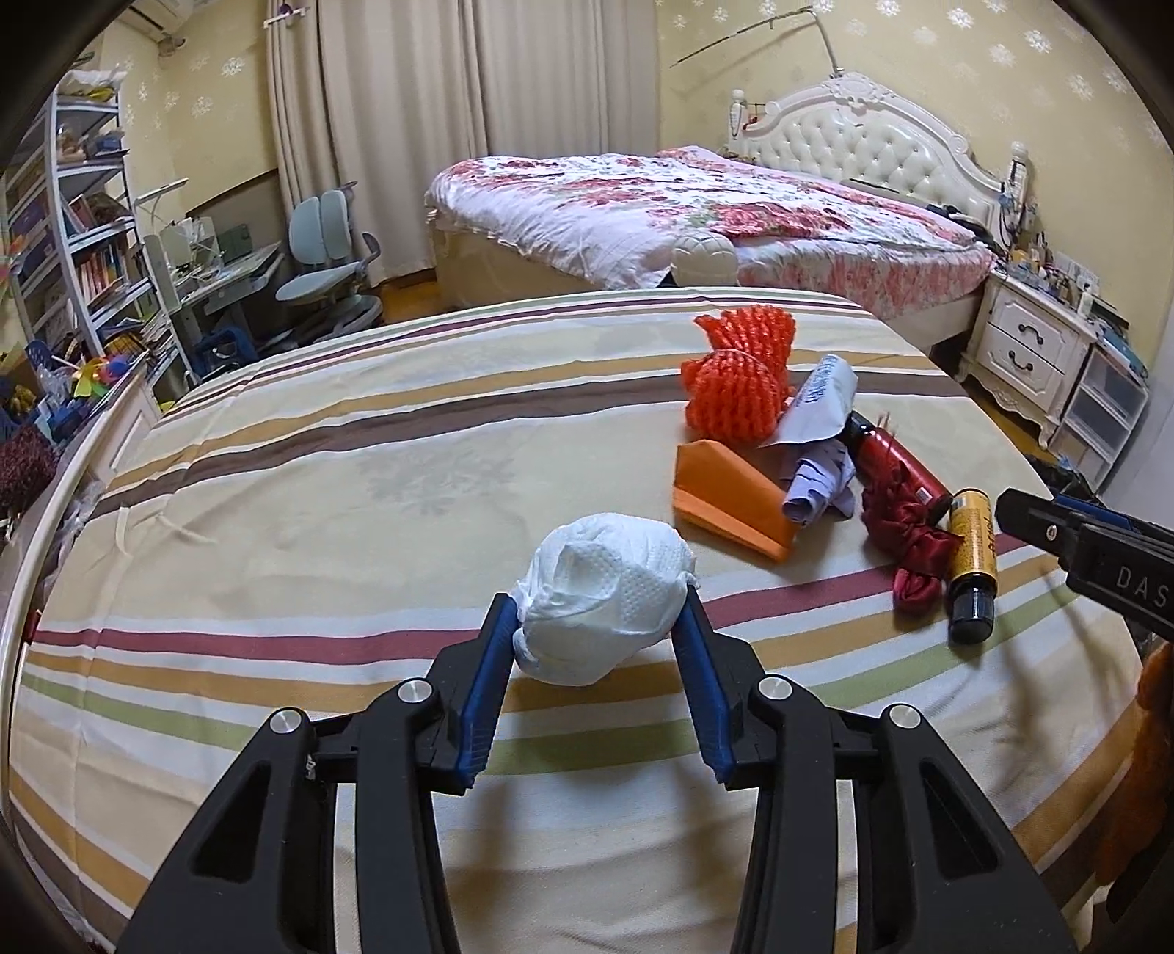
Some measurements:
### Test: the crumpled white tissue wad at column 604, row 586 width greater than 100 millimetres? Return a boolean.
False

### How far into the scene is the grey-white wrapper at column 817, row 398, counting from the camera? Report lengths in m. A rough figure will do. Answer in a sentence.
The grey-white wrapper at column 817, row 398 appears at a camera distance of 0.19 metres.

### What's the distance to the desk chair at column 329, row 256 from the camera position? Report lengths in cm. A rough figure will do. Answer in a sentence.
In camera coordinates, the desk chair at column 329, row 256 has a depth of 178 centimetres.

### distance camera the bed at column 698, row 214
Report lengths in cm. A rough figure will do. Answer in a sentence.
The bed at column 698, row 214 appears at a camera distance of 62 centimetres.

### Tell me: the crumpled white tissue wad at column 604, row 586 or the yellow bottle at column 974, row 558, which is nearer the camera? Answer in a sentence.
Of the crumpled white tissue wad at column 604, row 586 and the yellow bottle at column 974, row 558, the lower depth value goes to the crumpled white tissue wad.

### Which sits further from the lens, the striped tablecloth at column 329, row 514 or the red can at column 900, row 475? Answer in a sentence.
When the red can at column 900, row 475 and the striped tablecloth at column 329, row 514 are compared by camera distance, the farther is the striped tablecloth.

